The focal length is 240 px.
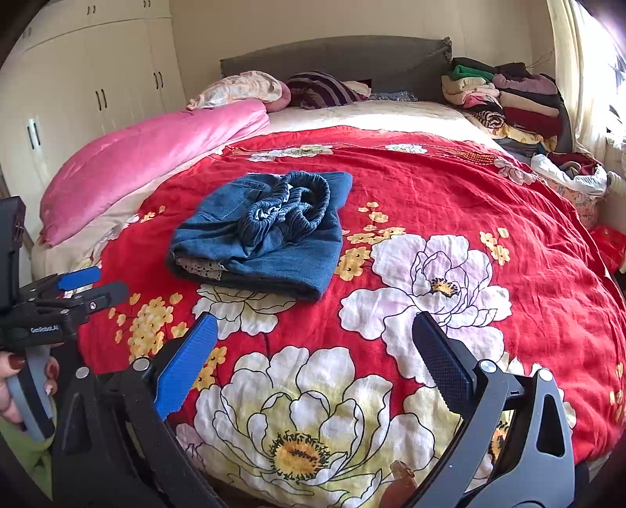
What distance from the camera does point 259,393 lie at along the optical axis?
15.2 centimetres

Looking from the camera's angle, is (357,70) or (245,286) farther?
(357,70)

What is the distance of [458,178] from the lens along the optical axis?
34.8cm

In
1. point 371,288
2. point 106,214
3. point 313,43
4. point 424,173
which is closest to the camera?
point 371,288

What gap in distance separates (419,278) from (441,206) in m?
0.151

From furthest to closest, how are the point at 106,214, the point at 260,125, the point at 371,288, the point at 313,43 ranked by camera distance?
the point at 313,43 → the point at 260,125 → the point at 106,214 → the point at 371,288

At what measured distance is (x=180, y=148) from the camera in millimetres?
690

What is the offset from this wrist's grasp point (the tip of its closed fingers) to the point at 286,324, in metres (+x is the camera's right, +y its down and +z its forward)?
(-0.022, 0.026, 0.066)

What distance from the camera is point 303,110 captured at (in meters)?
1.277

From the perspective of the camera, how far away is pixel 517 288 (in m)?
0.177

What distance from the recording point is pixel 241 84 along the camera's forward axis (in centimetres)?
107.1

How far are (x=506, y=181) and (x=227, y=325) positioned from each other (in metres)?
0.462

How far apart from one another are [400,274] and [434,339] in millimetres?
133

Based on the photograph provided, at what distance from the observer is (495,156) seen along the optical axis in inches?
15.11

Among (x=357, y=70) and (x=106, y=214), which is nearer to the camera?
(x=106, y=214)

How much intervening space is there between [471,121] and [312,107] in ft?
3.312

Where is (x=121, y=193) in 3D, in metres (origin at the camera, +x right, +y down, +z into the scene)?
(-0.593, -0.177, 0.566)

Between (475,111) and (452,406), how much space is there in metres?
1.709

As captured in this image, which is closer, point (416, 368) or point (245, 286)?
point (416, 368)

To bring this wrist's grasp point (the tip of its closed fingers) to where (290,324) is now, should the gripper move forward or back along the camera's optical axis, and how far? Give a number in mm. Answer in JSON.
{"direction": "forward", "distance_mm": 65}

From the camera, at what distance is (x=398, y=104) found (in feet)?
4.133

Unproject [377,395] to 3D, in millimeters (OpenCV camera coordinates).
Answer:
(45, 100, 140)

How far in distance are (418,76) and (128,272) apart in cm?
213.9

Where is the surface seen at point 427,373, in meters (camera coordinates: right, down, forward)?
(0.082, 0.088, 0.142)

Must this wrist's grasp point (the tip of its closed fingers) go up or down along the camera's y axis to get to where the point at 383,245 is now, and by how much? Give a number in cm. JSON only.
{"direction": "up", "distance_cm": 4.1}

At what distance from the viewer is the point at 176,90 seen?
2110mm

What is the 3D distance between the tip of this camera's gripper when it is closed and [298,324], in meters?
0.071
